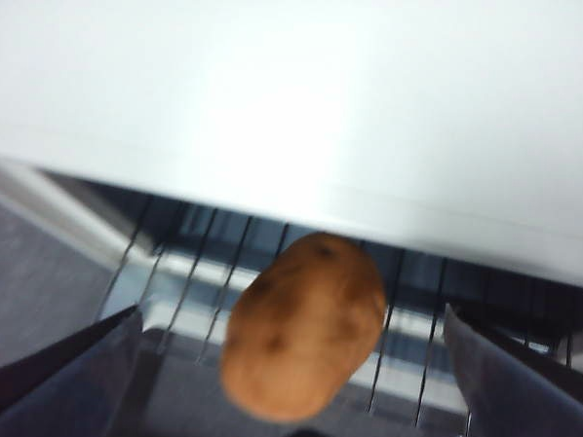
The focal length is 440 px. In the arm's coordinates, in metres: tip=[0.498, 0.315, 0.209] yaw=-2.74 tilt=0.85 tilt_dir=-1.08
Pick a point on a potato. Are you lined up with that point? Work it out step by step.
Potato: pixel (305, 324)
Spot straight below the gripper: (310, 348)
Offset right in the image ≈ -0.001 m
Offset up in the image ≈ 0.009 m
Image right, in the arm's axes = (cos(yaw), sin(yaw)) = (cos(-2.74), sin(-2.74)) = (-0.920, -0.391)
Image up, in the arm's axes = (-sin(yaw), cos(yaw)) = (0.391, -0.920)
Move = offset right × image right + offset up × image up = -0.001 × (-0.920, -0.391) + 0.009 × (0.391, -0.920) = (0.004, -0.008) m
New position = tip + move = (0.498, 0.315) + (0.004, -0.008) = (0.502, 0.307) m
Distance to move = √(0.004² + (-0.008)²) = 0.009 m
Lined up (within 0.02 m)? 0.009 < 0.02, so yes
